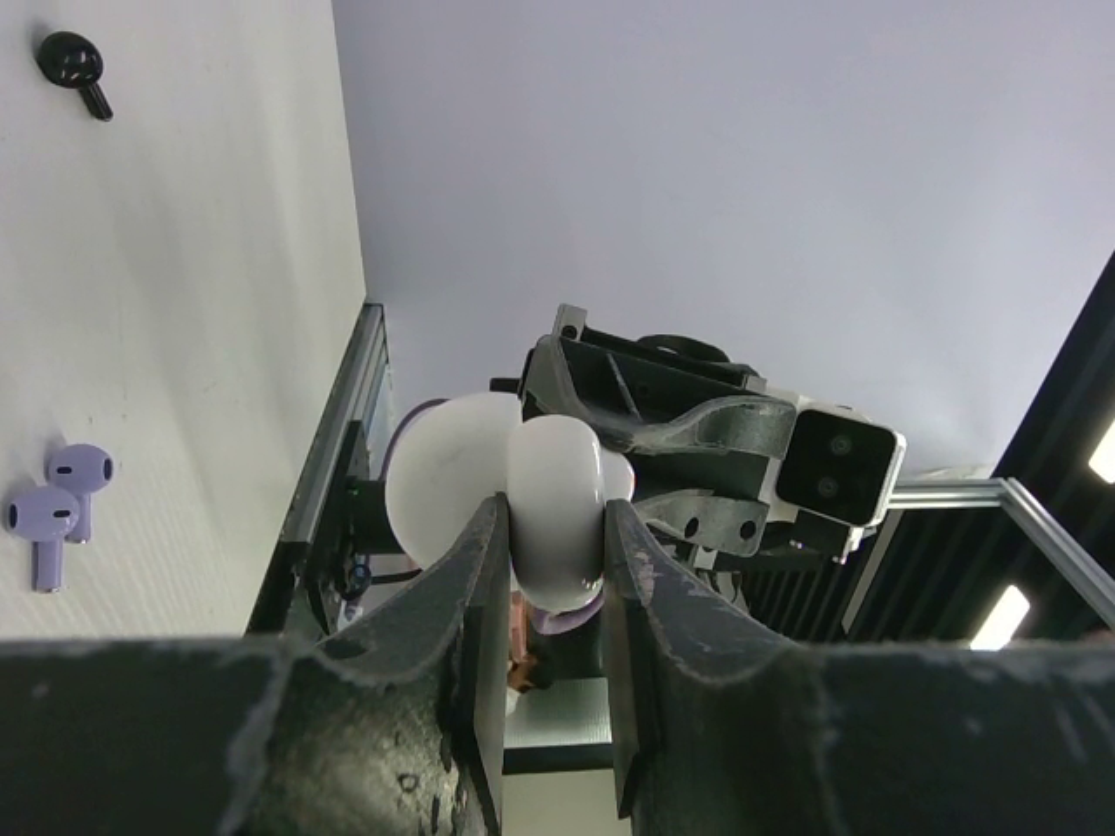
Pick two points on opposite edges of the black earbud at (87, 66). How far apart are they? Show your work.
Actual size ≈ 1.4 cm
Edges: (71, 87), (98, 53)
Apparent size = √((98 − 71)² + (87 − 53)²) = 43 px
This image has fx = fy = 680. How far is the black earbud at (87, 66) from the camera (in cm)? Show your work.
Depth = focal length × actual size ÷ apparent size = 680 × 1.4 ÷ 43 = 22.1 cm
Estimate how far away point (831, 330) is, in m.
0.87
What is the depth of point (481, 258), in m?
0.77
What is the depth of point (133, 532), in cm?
25.0
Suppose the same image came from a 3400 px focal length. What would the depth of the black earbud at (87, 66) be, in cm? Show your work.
Depth = focal length × actual size ÷ apparent size = 3400 × 1.4 ÷ 43 = 110.7 cm
